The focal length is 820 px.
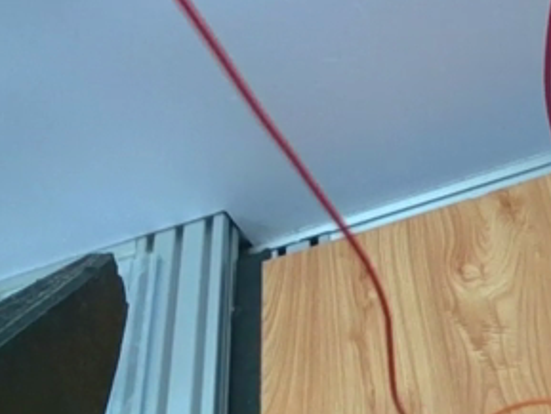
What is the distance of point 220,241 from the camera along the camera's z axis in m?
0.719

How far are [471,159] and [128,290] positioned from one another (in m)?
0.316

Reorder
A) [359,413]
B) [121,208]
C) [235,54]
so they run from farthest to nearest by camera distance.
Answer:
[121,208], [235,54], [359,413]

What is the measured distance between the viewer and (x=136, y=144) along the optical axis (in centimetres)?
67.6

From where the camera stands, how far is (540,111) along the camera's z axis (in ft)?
2.083

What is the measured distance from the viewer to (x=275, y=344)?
24.64 inches

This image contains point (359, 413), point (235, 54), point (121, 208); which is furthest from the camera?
point (121, 208)

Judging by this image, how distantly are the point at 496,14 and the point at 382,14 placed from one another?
0.082 metres

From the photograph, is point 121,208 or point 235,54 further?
point 121,208

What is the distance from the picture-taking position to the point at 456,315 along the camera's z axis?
56.8 cm

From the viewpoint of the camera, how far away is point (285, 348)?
2.035 feet

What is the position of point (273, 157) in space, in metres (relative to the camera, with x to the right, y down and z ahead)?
(0.001, -0.042, 0.686)

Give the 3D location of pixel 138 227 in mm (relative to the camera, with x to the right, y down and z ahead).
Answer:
(-120, 18, 755)

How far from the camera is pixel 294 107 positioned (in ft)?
2.107

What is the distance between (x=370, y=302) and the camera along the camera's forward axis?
60.8 centimetres

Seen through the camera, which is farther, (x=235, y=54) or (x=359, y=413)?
(x=235, y=54)

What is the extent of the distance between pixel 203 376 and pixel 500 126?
30.5 cm

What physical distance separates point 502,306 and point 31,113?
15.10 inches

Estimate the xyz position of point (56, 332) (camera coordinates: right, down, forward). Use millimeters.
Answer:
(-30, 18, 120)

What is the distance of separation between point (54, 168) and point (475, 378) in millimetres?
382

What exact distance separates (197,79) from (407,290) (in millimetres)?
222

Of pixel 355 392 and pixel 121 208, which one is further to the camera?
pixel 121 208

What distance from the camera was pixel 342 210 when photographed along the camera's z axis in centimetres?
72.8
